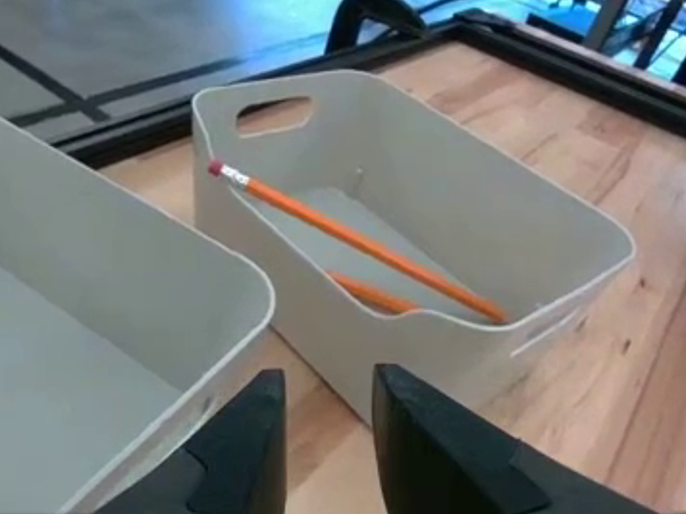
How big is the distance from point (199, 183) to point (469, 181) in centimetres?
15.0

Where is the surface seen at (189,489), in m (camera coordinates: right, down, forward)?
(-0.016, 0.024, 0.061)

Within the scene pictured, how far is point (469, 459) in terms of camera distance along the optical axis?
0.072 meters

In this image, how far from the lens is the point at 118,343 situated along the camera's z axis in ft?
0.884

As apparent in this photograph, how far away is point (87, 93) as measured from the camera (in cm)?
209.9

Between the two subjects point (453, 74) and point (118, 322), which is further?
point (453, 74)

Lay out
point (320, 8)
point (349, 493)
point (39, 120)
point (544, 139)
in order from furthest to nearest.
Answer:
point (320, 8)
point (39, 120)
point (544, 139)
point (349, 493)

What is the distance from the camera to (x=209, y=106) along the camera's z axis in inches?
12.50

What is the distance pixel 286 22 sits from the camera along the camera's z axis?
3.089 m

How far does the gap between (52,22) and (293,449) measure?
8.952 feet

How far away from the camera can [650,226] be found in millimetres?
508

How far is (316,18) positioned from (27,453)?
324.8 cm

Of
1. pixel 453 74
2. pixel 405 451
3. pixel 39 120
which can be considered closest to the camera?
pixel 405 451

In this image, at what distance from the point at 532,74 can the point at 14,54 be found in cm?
207.9

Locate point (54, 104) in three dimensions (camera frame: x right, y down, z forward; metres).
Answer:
(-0.955, -0.506, 1.990)

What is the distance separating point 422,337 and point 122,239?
0.122 meters

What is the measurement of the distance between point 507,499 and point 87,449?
20.9 cm

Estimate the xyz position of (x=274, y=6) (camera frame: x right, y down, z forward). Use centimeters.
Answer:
(-35.6, -126.8, 320.0)

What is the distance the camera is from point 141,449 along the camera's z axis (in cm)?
15.3

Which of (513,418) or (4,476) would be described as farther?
(513,418)

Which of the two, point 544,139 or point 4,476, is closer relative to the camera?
point 4,476

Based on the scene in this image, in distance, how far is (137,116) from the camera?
40.3 cm

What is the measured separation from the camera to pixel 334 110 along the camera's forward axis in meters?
0.390
